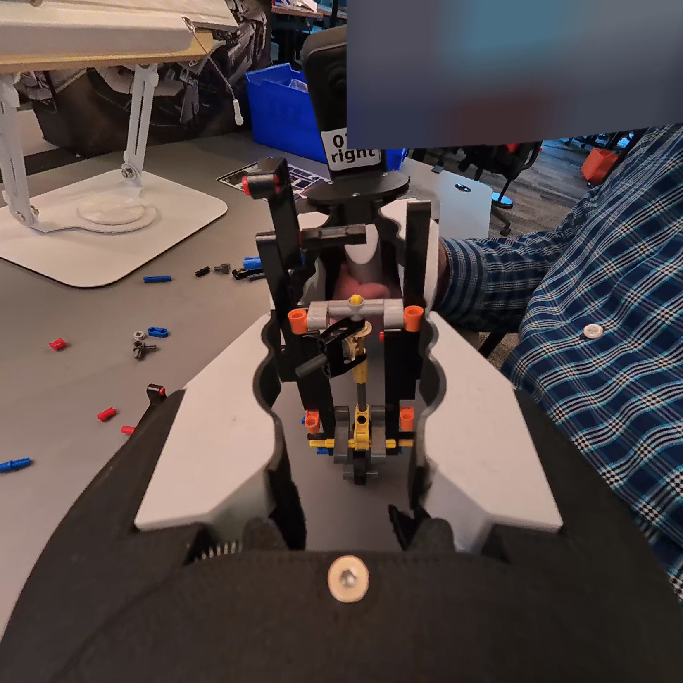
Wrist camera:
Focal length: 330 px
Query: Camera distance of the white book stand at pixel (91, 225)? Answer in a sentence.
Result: That's 0.364m.
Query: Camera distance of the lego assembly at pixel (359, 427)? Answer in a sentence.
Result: That's 0.177m.
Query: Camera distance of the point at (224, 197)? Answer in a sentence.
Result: That's 0.479m.
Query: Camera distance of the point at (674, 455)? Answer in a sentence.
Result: That's 0.148m.
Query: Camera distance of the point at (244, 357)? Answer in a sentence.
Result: That's 0.103m.
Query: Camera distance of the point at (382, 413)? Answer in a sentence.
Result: That's 0.178m.
